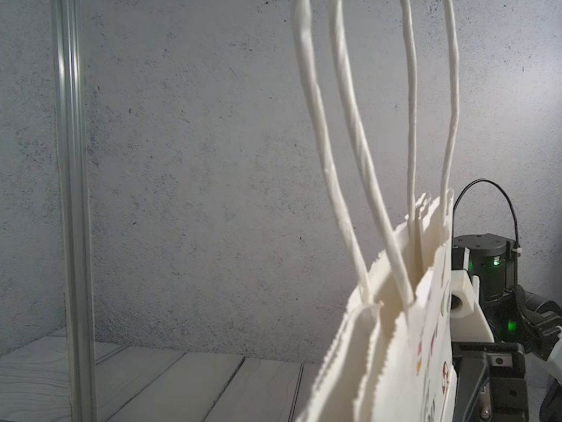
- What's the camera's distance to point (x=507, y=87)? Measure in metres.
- Close to 0.605 m.
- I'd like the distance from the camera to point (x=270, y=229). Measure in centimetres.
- The camera is 74.7 cm from point (x=270, y=229).
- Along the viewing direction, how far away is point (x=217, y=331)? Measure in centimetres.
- Depth: 80.0 cm.
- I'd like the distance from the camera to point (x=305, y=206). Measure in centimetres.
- Roughly 72.5 cm from the viewpoint.
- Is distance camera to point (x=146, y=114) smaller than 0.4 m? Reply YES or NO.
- NO.
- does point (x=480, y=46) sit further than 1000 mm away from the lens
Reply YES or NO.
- NO.
